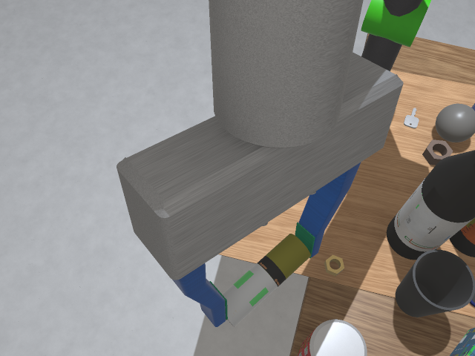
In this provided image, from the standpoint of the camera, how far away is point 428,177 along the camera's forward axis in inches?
21.69

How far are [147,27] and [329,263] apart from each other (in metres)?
1.870

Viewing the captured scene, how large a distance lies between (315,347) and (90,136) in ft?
5.286

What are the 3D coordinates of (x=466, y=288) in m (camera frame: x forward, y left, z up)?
(0.565, -0.294, -0.143)

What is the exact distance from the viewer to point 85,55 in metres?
2.112

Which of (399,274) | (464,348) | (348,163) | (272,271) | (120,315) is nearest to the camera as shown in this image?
(348,163)

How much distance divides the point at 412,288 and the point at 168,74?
1.709 meters

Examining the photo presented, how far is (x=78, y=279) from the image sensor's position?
159.9 cm

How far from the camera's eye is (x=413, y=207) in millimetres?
593

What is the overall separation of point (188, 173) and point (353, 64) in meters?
0.112

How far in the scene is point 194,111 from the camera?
1.958 m

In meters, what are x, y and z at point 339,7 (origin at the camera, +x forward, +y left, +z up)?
(0.140, -0.032, 0.054)

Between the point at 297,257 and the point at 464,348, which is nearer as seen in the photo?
the point at 297,257

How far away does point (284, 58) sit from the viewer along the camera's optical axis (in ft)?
0.484

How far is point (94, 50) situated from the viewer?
2.128 meters

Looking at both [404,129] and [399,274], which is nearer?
[399,274]

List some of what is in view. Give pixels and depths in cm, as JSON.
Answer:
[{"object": "ball", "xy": [456, 122], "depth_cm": 73.0}]

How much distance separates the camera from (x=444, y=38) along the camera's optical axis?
2.172 m
